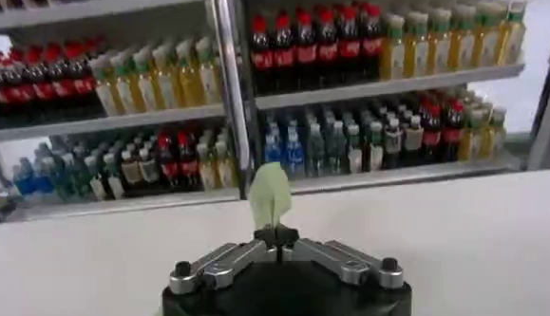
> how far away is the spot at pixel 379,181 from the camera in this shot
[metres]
1.133
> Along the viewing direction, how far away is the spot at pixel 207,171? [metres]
1.189
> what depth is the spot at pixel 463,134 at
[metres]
1.141
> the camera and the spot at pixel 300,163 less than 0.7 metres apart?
No
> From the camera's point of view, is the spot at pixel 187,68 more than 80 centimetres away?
Yes
